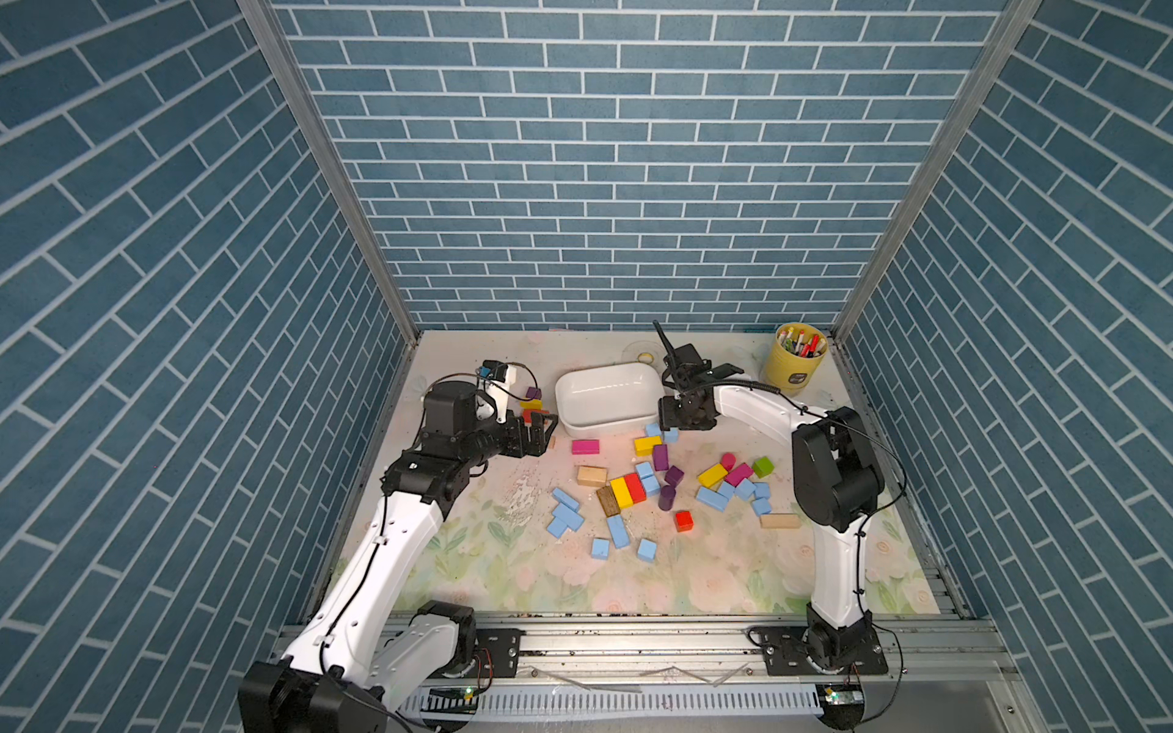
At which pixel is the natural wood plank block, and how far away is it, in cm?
(770, 521), 89.7 cm
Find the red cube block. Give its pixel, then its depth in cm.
(685, 521), 88.3 cm
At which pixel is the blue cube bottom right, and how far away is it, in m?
(648, 550), 0.839 m
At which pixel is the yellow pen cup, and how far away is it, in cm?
(799, 348), 106.8 cm
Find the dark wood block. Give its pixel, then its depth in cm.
(608, 500), 91.7 cm
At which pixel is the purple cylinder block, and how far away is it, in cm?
(666, 500), 91.5 cm
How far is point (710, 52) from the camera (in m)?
0.763
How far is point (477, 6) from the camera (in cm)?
71.6
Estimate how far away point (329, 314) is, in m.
0.916
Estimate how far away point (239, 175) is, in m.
0.687
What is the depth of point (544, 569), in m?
0.843
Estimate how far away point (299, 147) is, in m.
0.830
